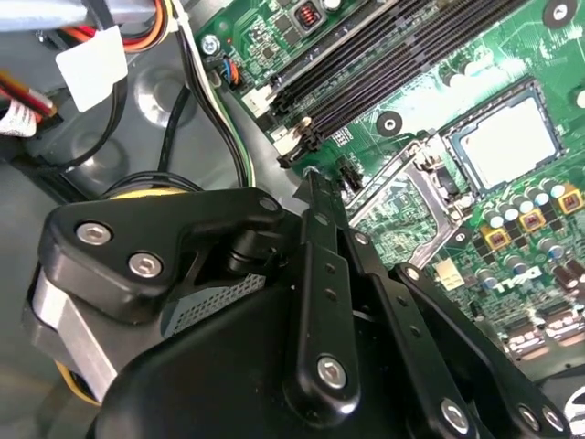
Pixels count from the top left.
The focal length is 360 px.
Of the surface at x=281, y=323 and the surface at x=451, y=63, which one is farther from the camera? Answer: the surface at x=451, y=63
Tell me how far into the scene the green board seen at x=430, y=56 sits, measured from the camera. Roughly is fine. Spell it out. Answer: fifteen centimetres
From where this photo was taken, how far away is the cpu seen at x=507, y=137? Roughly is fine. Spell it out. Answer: sixteen centimetres
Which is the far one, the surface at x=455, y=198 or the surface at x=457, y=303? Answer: the surface at x=457, y=303
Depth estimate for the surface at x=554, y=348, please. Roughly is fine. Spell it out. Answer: twenty-two centimetres
